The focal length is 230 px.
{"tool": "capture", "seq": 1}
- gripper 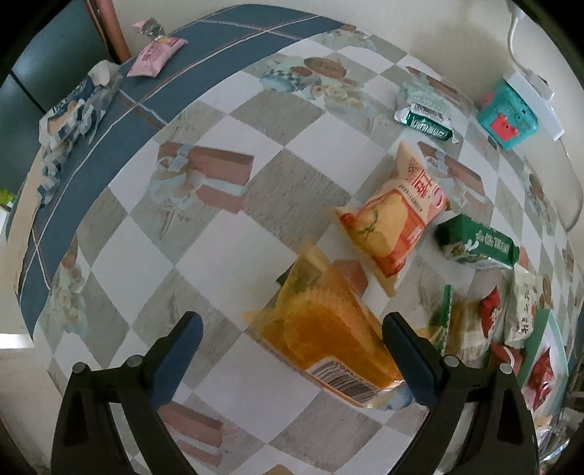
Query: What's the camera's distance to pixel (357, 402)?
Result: 0.103 m.
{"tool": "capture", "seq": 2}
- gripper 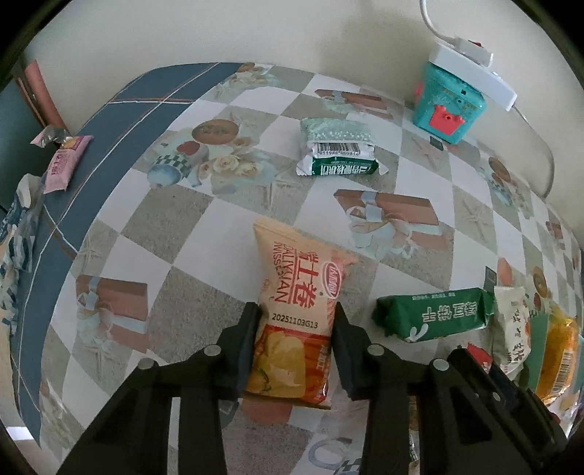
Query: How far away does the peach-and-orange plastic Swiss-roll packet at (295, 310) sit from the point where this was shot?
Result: 0.098 m.
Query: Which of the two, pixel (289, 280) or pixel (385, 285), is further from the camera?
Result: Pixel (385, 285).
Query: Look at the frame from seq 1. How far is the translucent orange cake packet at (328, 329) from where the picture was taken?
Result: 0.098 m.
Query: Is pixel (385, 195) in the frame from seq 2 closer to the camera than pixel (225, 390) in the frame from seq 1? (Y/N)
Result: N.
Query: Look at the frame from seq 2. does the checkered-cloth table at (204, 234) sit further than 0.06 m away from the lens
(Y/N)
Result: Y.
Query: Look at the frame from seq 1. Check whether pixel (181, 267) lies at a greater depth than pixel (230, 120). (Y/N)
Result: N.
